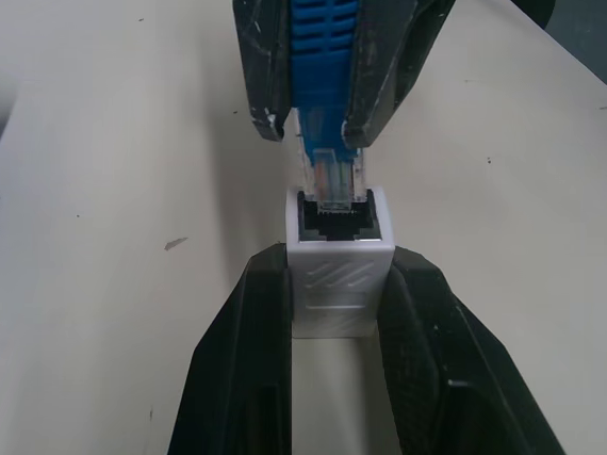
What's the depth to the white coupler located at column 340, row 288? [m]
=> Approximately 0.088 m.
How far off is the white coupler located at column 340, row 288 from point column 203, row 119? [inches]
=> I'd say 4.5 in.
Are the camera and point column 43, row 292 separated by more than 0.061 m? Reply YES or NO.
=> YES
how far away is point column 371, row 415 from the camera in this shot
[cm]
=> Looks like 9.4 cm.
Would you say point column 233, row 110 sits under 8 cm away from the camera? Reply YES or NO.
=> NO
